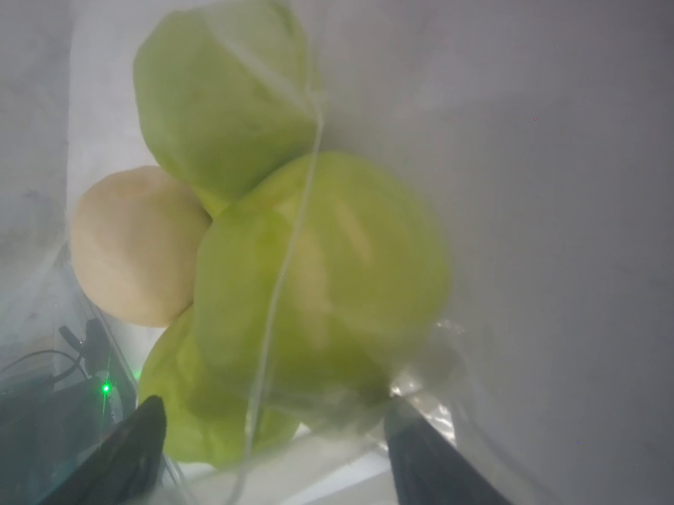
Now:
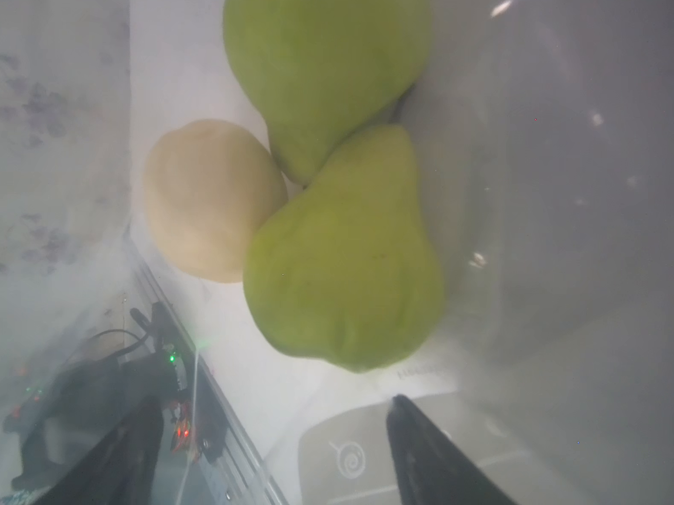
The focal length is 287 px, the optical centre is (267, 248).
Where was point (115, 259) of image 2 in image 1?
[46, 260]
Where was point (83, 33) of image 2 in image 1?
[15, 0]
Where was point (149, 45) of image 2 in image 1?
[97, 38]
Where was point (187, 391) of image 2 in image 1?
[122, 425]
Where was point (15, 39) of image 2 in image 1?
out of view
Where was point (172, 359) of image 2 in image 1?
[106, 388]
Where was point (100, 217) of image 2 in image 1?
[29, 213]
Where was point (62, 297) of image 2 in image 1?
out of view
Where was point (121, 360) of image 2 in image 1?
[45, 391]
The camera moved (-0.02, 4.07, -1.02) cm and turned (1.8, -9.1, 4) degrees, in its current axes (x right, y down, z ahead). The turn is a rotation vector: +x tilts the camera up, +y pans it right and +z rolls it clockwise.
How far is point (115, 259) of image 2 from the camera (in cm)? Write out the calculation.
Same point in image 1: (46, 260)
Lens distortion: small
With the camera's turn undone = (46, 260) rotated by (-1.8, 9.1, -4) degrees = (112, 280)
Disparity in y = 280 − 259 = 21 px
Pixels from centre = 280 − 248 = 32 px
Depth = (focal length × move down − pixels from centre × move ahead) / disparity = (287 × 4.07 − 32 × (-1.02)) / 21 = (1168.09 − (-32.64)) / 21 = 1200.73 / 21 = 57.2 cm
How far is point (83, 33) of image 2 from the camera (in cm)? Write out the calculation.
Same point in image 1: (15, 0)
Lens distortion: small, but non-square pixels can throw off triangulation
Depth ≈ 41.9 cm
